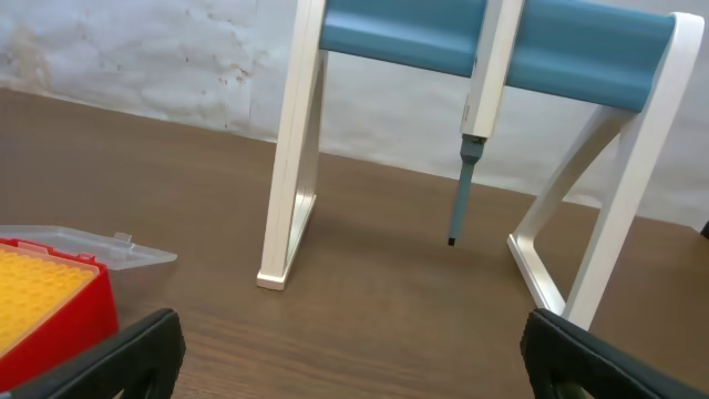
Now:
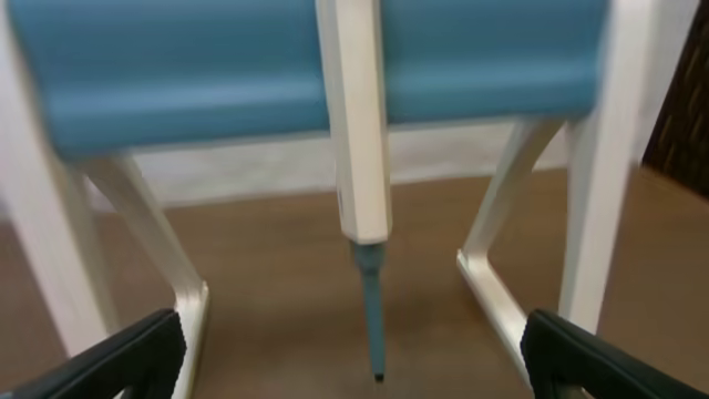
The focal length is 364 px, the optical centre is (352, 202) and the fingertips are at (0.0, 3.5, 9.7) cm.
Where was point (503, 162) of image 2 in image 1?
[564, 161]
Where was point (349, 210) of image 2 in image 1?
[472, 114]
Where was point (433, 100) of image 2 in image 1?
[540, 72]
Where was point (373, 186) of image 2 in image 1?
[493, 107]
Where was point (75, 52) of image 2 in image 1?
out of view
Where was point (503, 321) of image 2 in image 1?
[536, 280]
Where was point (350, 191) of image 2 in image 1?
[477, 102]
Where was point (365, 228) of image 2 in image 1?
[478, 127]
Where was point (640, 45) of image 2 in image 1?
[685, 71]
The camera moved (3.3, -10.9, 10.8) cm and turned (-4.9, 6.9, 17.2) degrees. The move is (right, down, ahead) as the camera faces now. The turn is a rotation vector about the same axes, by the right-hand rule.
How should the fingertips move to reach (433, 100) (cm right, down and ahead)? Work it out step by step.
Match in image 1: (540, 72)
Lens distortion: small
With the camera's turn undone = (540, 72) rotated by (4.9, -6.9, -17.2) degrees = (444, -1)
Disparity in y = -1 - 100 = -101 px
Pixels from centre = -1 - 202 = -203 px
Depth = (focal length × move down - pixels from centre × move ahead) / disparity = (364 × (-10.9) - (-203) × 10.8) / (-101) = (-3967.6 - (-2192.4)) / (-101) = -1775.2 / (-101) = 17.6 cm
Right of the camera = (x - centre x) × depth / focal length = (433 - 352) × 17.6 / 364 = 3.9 cm
Down from the camera = (y - centre y) × depth / focal length = (100 - 202) × 17.6 / 364 = -4.9 cm
From the fingertips = (right, down, depth) - fingertips = (3.9, -4.9, 17.6) - (0.0, 3.5, 9.7) = (3.9, -8.4, 7.9) cm
Between the fingers? no
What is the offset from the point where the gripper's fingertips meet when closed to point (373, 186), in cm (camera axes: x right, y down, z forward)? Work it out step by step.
Match in image 1: (493, 107)
Lens distortion: small
With the camera's turn undone = (493, 107) rotated by (4.9, -6.9, -17.2) degrees = (410, 46)
Disparity in y = 46 - 186 = -140 px
Pixels from centre = 46 - 202 = -156 px
Depth = (focal length × move down - pixels from centre × move ahead) / disparity = (364 × (-10.9) - (-156) × 10.8) / (-140) = (-3967.6 - (-1684.8)) / (-140) = -2282.8 / (-140) = 16.3 cm
Right of the camera = (x - centre x) × depth / focal length = (373 - 352) × 16.3 / 364 = 0.9 cm
Down from the camera = (y - centre y) × depth / focal length = (186 - 202) × 16.3 / 364 = -0.7 cm
From the fingertips = (right, down, depth) - fingertips = (0.9, -0.7, 16.3) - (0.0, 3.5, 9.7) = (0.9, -4.2, 6.6) cm
Between the fingers? no
